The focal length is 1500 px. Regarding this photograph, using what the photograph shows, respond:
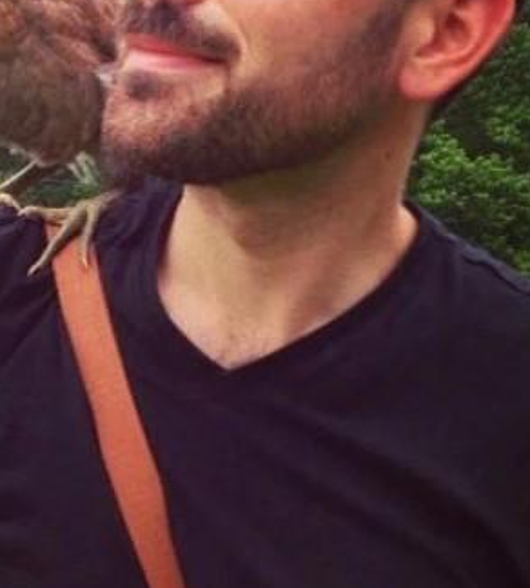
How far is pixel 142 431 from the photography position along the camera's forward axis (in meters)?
0.88

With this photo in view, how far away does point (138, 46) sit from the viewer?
85cm

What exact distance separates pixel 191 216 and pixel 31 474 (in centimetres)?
19

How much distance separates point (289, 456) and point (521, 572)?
152mm

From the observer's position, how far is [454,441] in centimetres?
90

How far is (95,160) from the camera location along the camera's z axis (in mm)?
1291

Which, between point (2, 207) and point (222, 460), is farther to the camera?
point (2, 207)

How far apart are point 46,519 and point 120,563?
53mm

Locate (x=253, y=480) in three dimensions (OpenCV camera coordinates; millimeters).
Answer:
(-7, 108, 883)

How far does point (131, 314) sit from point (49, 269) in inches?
2.8

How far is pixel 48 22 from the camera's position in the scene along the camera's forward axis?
4.18 ft

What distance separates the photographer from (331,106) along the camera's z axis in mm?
868

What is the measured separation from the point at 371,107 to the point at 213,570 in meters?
0.29

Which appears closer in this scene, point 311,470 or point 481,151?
point 311,470

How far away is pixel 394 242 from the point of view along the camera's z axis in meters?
0.97

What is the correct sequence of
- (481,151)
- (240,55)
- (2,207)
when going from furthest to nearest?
(481,151) > (2,207) > (240,55)

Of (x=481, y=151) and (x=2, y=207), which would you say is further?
(x=481, y=151)

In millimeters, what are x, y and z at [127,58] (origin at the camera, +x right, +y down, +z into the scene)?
(-79, -136, 856)

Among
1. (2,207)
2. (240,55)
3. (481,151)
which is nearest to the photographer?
(240,55)

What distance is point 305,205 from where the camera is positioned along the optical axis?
0.92m

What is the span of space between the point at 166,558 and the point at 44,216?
0.27m

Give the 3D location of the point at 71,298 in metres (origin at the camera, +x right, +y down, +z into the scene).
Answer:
(-0.12, 0.00, 0.93)

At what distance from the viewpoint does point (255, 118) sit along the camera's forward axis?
33.2 inches
